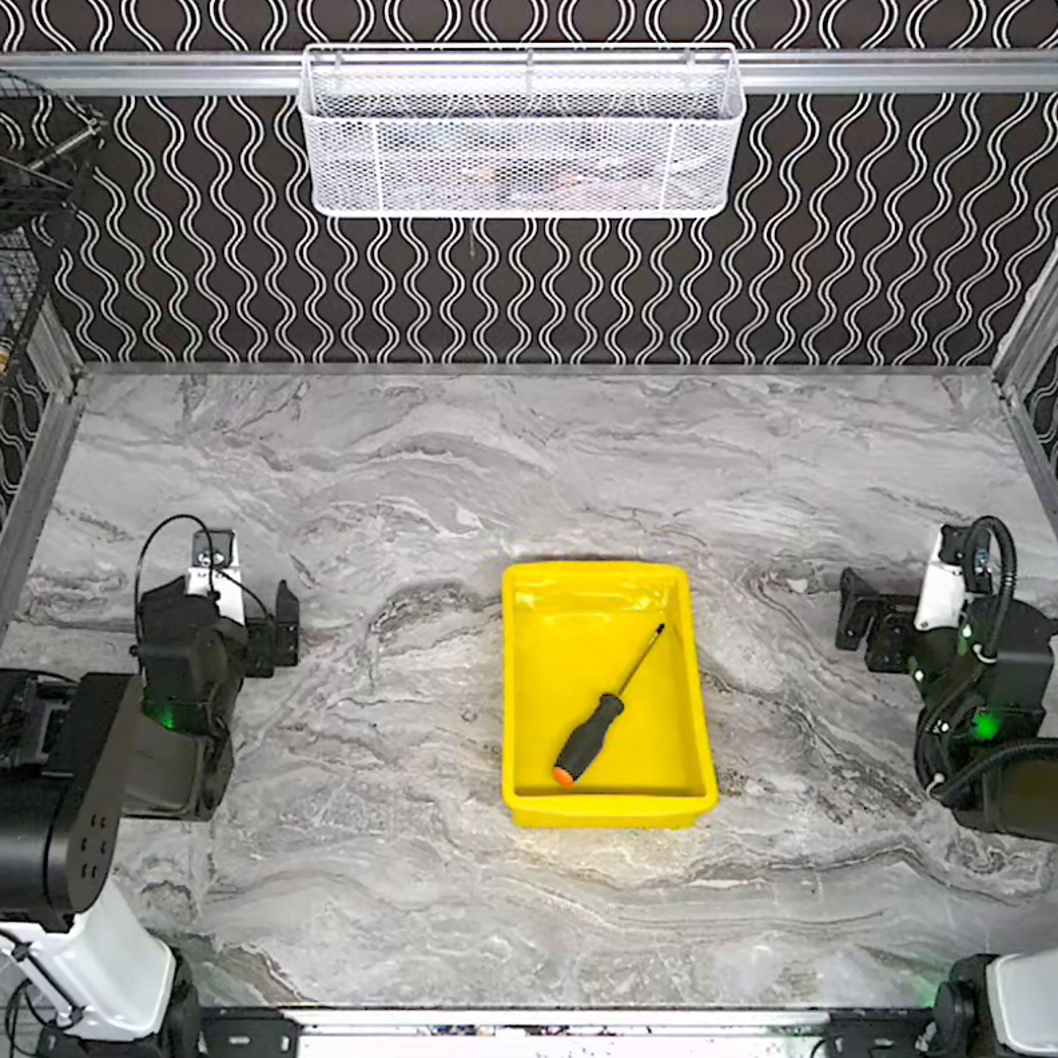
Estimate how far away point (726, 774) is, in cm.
91.1
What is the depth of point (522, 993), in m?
0.798
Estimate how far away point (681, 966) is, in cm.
81.0
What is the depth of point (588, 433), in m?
1.170
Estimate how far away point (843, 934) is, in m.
0.827
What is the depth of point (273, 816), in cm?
88.6
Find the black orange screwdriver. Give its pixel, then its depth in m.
(581, 748), 0.897 m
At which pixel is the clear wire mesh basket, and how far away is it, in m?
(452, 120), 0.609 m
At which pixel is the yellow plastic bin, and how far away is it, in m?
(604, 712), 0.931 m
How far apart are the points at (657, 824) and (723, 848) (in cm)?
5.9
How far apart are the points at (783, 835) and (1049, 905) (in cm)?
22.0
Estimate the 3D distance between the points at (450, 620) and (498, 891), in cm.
26.8
